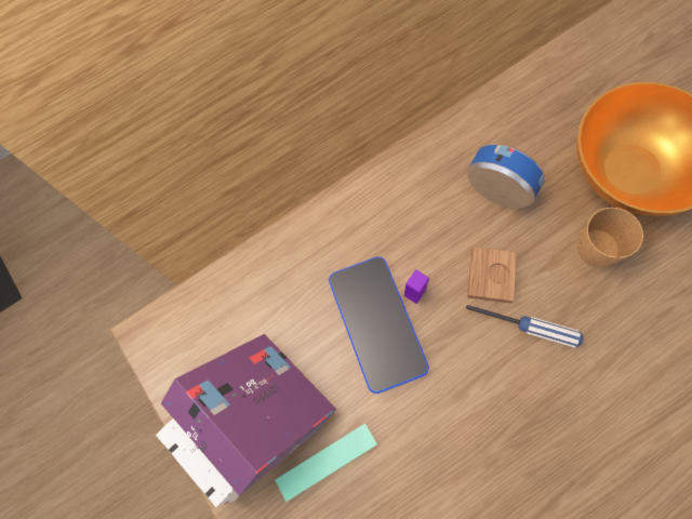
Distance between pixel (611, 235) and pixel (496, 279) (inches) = 5.8
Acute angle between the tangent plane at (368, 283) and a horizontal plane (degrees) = 0
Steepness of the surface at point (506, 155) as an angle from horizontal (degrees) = 11
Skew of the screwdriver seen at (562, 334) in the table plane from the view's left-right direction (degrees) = 18
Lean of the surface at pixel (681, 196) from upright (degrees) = 40
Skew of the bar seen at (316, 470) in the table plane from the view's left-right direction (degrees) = 31
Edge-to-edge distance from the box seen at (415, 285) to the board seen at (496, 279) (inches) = 1.9
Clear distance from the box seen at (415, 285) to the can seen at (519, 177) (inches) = 5.4
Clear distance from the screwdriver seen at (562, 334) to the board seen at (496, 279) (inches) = 0.4
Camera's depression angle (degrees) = 71
